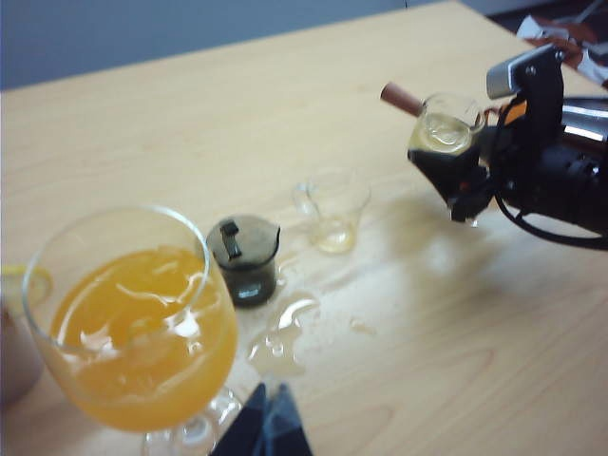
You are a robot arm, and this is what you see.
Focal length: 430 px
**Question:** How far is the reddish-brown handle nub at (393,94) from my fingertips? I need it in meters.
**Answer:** The gap is 0.387 m.

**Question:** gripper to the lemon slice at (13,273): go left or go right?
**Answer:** My answer: left.

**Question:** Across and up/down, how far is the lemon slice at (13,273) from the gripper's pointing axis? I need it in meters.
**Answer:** It's 0.170 m to the left and 0.069 m down.

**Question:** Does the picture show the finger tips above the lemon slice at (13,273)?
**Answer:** No.

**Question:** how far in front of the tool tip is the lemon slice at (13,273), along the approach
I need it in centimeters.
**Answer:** Looks like 14.6 cm.

